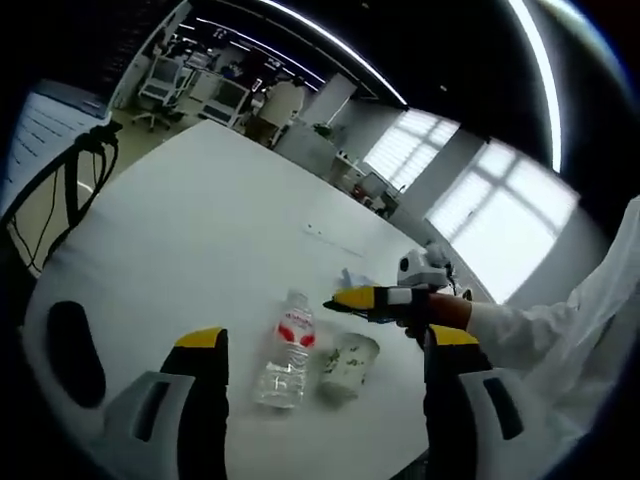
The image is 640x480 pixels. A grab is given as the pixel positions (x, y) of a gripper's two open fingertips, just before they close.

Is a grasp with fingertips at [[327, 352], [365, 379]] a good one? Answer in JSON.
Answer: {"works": true}

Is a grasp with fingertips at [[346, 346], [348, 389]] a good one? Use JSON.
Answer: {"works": false, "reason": "too_narrow"}

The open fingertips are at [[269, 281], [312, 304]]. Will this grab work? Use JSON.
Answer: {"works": false, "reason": "slips"}

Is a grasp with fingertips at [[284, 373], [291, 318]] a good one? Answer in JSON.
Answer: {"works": false, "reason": "too_narrow"}

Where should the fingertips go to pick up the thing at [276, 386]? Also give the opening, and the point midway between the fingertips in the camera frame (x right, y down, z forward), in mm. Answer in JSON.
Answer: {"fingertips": [[256, 335], [316, 349]], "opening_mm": 85, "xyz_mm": [-47, 132, 237]}

